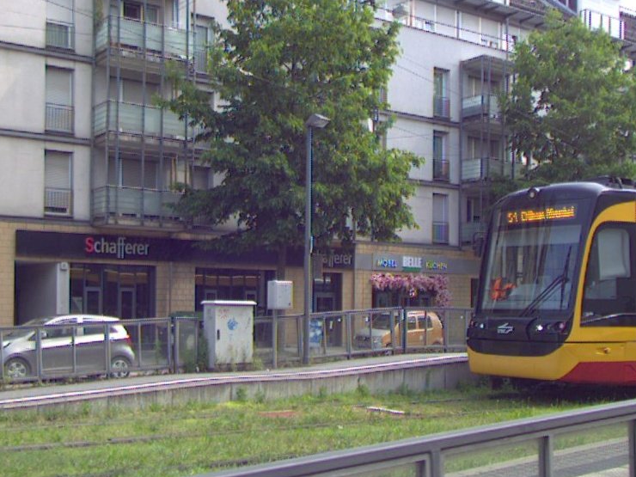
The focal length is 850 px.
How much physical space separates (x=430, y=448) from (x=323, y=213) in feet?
55.7

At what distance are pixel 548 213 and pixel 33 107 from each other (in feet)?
63.4

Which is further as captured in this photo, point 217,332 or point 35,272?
point 35,272

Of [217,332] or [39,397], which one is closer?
[39,397]

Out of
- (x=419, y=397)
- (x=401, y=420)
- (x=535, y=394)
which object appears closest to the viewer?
(x=401, y=420)

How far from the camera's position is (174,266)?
30.9m

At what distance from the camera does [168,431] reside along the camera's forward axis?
29.3 feet

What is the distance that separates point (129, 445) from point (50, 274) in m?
21.4

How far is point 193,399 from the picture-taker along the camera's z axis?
1186 centimetres

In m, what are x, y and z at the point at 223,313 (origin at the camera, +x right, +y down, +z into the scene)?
(-1.68, 1.27, 14.86)

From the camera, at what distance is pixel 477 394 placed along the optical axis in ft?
45.5

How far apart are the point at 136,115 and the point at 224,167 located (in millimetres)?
4439

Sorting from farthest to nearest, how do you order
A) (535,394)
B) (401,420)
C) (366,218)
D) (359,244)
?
(359,244)
(366,218)
(535,394)
(401,420)

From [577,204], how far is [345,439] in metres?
6.80

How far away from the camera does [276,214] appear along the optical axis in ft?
81.8

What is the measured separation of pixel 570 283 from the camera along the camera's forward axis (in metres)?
13.9

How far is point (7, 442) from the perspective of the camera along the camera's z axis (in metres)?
8.00

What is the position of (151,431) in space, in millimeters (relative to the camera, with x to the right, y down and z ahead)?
(-1806, 2015, 8955)

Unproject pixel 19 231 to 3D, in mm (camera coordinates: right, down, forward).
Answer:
(-9854, -240, 27123)

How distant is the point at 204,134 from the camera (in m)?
28.8

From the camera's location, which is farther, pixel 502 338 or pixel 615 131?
pixel 615 131

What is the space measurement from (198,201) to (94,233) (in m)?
4.52

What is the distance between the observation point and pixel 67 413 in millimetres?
10331
